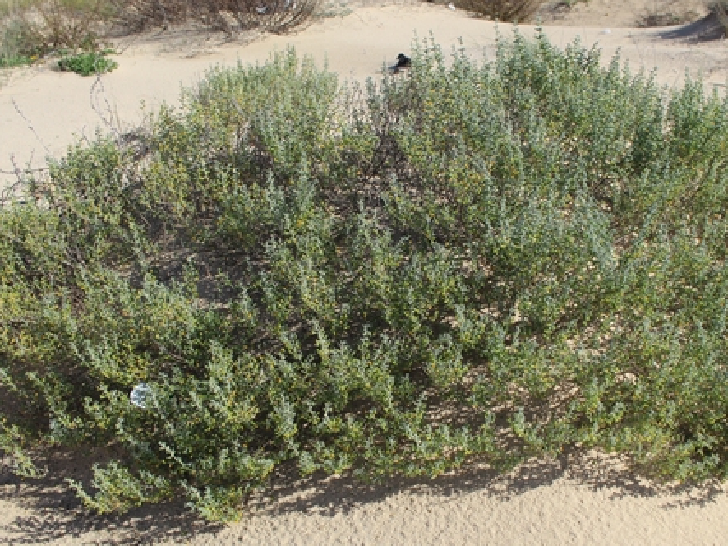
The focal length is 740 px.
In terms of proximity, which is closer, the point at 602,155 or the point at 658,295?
the point at 658,295

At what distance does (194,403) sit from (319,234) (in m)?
1.27

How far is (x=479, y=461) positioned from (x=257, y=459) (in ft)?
3.49

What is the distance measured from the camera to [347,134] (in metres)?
4.88

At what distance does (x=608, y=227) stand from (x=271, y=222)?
78.4 inches

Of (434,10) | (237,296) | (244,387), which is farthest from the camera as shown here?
(434,10)

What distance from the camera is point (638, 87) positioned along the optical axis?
5542 mm

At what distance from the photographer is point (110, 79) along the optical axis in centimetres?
899

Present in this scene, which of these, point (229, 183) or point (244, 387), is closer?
point (244, 387)

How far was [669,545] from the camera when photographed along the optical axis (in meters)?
3.14

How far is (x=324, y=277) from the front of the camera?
3846mm

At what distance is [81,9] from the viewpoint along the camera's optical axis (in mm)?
11069

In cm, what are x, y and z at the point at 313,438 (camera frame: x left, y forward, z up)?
(24, 349, -78)

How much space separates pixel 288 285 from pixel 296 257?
9.3 inches

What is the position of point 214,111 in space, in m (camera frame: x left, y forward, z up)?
(1.11, 5.56, 1.20)

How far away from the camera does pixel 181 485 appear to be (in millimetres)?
3538

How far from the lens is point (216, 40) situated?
34.4 ft

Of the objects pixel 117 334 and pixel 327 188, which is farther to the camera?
pixel 327 188

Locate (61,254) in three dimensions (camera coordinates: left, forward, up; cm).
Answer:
(187, 465, 11)

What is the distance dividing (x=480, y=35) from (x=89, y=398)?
887 cm

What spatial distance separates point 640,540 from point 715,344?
3.16 feet

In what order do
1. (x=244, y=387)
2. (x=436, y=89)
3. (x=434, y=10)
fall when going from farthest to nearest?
(x=434, y=10)
(x=436, y=89)
(x=244, y=387)

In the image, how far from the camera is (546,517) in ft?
10.7
